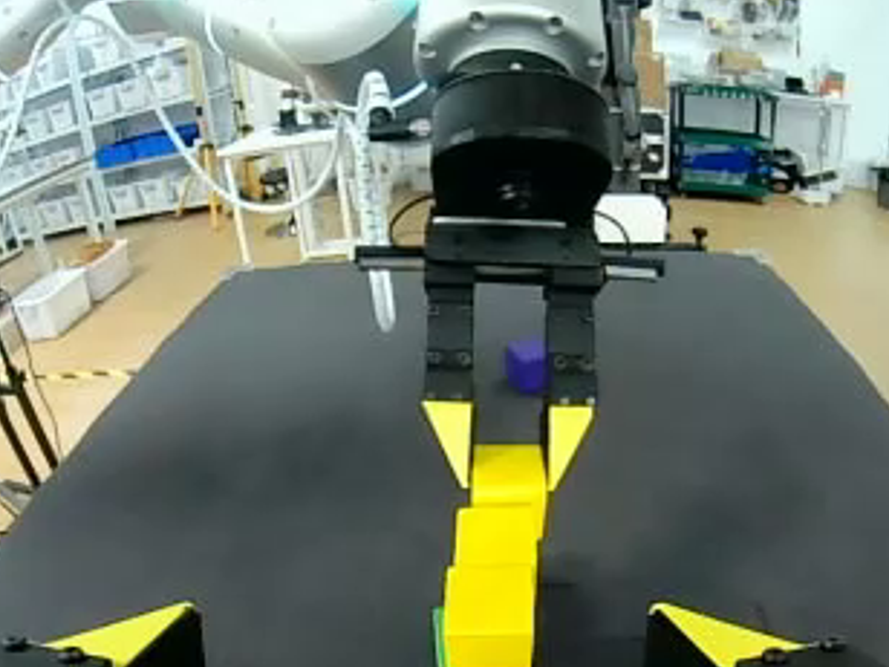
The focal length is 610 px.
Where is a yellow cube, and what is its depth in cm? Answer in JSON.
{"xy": [489, 630], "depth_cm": 19.1}
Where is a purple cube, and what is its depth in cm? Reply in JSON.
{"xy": [526, 365], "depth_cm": 45.3}
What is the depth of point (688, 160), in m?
3.531
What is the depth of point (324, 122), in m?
2.339
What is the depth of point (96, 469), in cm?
42.3
